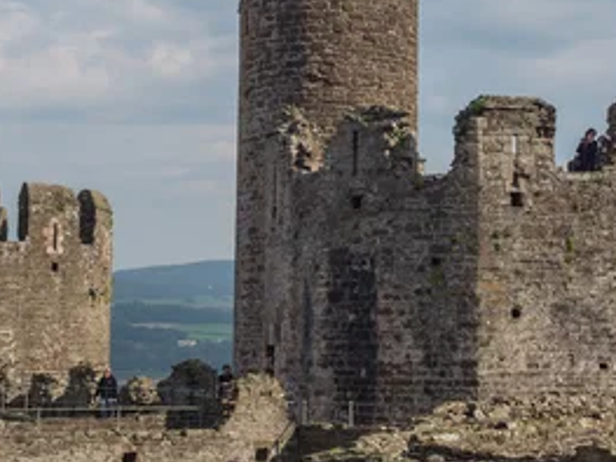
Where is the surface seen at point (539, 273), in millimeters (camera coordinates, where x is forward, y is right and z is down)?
(22960, 3116, 567)

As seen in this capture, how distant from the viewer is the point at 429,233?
23.3 metres

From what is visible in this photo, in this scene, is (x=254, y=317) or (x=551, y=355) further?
(x=254, y=317)

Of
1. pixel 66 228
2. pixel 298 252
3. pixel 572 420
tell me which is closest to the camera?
pixel 572 420

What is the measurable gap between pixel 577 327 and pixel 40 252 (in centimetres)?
1532

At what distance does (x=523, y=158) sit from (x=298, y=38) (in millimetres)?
6065

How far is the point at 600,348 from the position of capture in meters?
23.0

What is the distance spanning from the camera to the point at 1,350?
3484 centimetres

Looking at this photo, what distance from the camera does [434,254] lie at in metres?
23.2

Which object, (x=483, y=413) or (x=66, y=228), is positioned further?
(x=66, y=228)

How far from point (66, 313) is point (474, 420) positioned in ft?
55.9

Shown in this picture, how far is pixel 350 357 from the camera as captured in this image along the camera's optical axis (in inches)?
944

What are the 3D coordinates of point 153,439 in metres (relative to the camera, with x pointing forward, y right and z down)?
(23.70, -2.11, 2.84)

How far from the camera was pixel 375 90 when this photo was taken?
2792 cm

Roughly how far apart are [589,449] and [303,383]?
32.3ft

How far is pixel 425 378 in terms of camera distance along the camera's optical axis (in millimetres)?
23242

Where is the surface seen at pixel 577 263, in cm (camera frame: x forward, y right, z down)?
(2298, 363, 44)

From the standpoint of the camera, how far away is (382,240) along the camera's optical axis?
23.7m

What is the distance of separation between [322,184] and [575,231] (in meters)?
3.95

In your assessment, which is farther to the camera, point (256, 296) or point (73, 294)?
point (73, 294)

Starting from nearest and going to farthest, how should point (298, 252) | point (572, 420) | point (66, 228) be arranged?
point (572, 420) < point (298, 252) < point (66, 228)

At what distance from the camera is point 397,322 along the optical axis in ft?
77.0

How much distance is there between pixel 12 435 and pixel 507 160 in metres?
7.52
